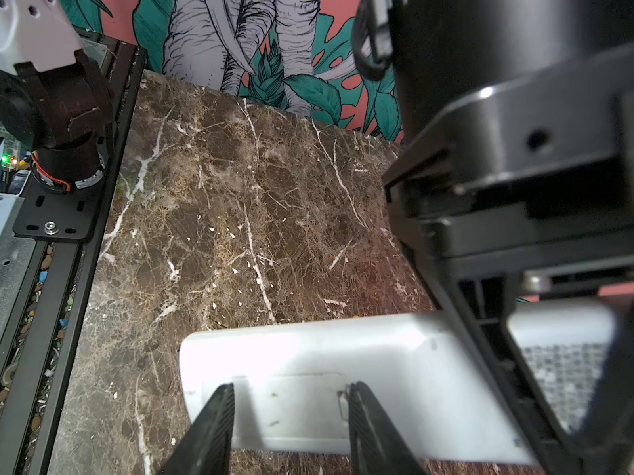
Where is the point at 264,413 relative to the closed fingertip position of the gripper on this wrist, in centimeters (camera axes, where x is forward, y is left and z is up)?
(1.0, 0.9, -1.2)

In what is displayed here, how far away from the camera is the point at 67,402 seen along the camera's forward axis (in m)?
0.222

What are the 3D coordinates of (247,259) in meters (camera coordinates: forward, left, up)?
(0.384, 0.104, -0.031)

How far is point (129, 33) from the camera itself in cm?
48.3

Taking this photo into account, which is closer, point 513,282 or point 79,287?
point 513,282

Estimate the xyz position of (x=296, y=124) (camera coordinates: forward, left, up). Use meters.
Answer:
(0.605, 0.050, 0.237)

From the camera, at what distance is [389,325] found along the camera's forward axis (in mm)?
99

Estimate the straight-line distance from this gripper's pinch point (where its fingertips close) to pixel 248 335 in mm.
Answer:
28

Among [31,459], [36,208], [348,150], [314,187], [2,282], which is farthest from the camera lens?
[348,150]

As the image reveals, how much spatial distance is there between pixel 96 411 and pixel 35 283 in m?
0.146

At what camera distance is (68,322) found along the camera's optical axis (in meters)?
0.251

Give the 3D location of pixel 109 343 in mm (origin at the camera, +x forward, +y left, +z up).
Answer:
(259, 222, -106)

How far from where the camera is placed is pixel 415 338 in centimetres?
9.5

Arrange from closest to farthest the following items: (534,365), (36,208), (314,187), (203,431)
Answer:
(203,431), (534,365), (36,208), (314,187)

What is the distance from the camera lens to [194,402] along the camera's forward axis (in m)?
0.106

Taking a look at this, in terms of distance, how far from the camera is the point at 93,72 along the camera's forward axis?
24.3 centimetres

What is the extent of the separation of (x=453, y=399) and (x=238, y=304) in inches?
11.64

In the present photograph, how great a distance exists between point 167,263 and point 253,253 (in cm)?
11.9

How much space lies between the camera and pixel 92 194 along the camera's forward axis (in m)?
0.313

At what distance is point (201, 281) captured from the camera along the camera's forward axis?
1.104 ft

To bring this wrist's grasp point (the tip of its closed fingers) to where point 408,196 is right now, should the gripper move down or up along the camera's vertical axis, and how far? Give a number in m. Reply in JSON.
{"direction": "up", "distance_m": 0.065}

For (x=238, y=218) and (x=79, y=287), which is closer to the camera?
(x=79, y=287)

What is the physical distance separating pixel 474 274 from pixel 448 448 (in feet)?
0.225

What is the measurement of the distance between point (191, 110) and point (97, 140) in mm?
214

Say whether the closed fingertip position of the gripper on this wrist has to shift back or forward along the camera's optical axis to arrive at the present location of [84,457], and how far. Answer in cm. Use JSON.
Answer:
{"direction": "forward", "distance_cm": 11.9}

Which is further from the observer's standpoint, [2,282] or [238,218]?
[238,218]

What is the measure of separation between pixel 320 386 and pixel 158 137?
0.463m
